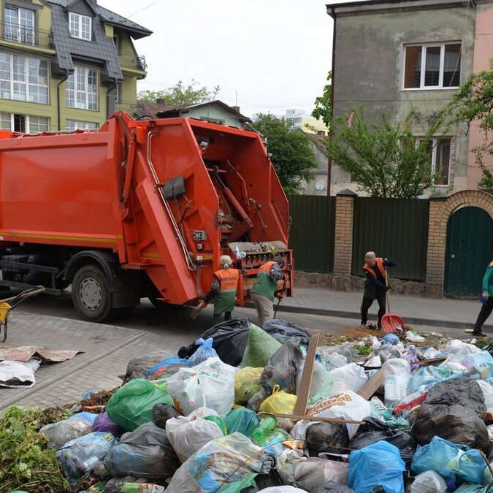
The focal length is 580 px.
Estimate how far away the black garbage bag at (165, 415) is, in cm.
381.1
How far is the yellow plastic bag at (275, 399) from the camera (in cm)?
412.1
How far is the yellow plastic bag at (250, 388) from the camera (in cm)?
446.9
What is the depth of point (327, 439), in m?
3.615
